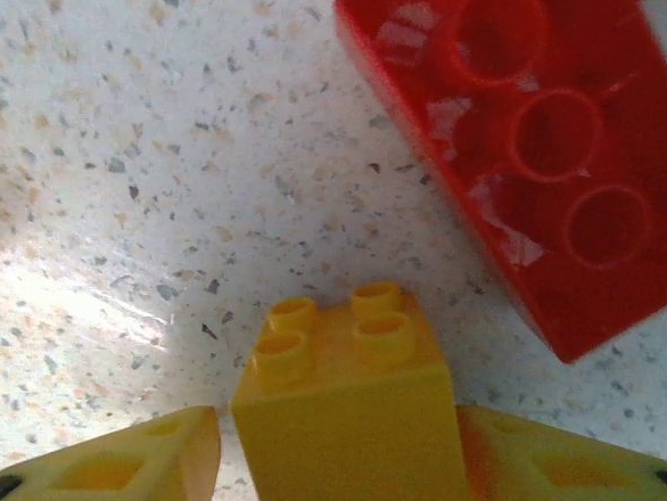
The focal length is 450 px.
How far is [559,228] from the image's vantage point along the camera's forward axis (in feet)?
0.216

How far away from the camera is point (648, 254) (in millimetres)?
67

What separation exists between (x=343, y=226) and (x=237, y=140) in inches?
1.02

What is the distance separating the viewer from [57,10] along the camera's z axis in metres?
0.079

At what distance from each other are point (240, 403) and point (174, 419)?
23 mm

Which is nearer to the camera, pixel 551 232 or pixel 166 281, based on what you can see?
pixel 551 232

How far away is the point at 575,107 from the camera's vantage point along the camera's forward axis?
62mm

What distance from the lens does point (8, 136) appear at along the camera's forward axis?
0.084 m

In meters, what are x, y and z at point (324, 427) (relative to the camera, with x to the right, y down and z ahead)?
(-0.001, 0.026, 0.066)

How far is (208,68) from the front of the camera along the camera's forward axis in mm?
81

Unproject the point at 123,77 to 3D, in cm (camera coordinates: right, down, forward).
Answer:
(-3.9, -3.2, 8.2)

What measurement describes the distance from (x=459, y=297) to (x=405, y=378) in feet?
0.107

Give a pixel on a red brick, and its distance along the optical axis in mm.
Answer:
(530, 145), 64 mm

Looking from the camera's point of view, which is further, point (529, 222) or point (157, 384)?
point (157, 384)

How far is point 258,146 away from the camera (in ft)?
0.277

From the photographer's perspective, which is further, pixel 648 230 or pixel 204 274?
pixel 204 274

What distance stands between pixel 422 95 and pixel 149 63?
0.168 feet

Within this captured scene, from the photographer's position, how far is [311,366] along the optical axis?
7.0cm

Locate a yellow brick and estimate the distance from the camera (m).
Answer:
(336,362), 0.071 m
